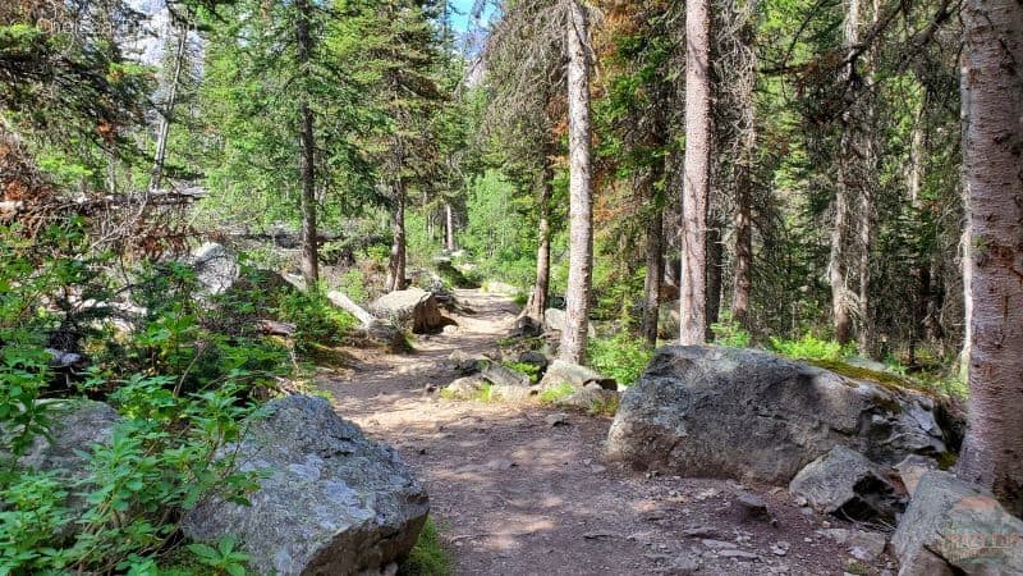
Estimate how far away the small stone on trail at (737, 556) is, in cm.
443.8
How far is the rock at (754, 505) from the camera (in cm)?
496.5
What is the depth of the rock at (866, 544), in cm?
448.8
